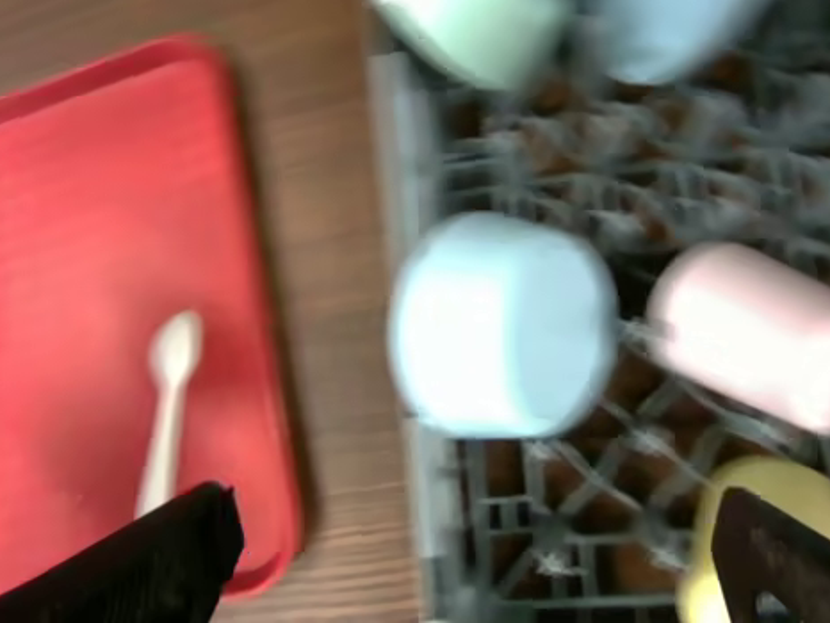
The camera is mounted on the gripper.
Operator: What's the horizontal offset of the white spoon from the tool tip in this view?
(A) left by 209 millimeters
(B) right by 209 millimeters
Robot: (A) left by 209 millimeters
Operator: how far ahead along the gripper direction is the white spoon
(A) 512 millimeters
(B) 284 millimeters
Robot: (B) 284 millimeters
